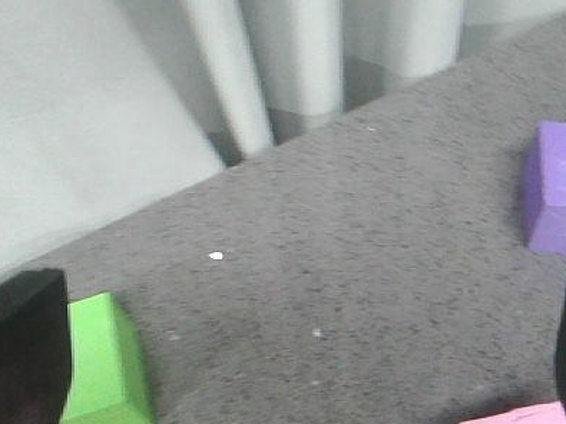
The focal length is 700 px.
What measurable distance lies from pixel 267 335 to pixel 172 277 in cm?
7.5

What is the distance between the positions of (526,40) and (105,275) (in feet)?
1.17

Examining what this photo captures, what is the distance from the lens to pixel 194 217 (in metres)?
0.48

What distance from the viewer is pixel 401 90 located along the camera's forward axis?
52.1 centimetres

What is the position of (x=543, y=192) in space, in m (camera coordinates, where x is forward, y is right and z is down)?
(0.402, 0.151, -0.011)

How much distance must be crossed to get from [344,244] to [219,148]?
0.12 meters

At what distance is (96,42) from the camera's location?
36.2cm

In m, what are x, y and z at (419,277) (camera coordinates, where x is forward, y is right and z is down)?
(0.447, 0.086, 0.041)

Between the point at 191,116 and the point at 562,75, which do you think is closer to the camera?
the point at 191,116

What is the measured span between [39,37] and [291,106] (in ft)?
0.70

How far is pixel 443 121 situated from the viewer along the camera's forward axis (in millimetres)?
504

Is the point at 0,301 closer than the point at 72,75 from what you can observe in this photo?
Yes

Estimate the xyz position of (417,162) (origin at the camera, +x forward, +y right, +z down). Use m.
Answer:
(0.489, 0.095, -0.035)

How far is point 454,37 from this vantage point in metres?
0.51

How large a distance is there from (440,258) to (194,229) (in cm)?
16.4

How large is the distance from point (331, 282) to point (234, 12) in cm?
17.9

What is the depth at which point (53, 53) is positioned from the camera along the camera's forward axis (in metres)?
0.35

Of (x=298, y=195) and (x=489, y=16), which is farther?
(x=489, y=16)

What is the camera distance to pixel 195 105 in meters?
0.47

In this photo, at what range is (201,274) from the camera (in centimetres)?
46.2

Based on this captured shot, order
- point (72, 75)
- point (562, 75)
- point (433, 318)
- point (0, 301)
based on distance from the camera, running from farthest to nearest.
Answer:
point (562, 75), point (433, 318), point (72, 75), point (0, 301)

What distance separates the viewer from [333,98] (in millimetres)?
513

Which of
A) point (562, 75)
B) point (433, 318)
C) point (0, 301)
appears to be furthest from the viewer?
point (562, 75)
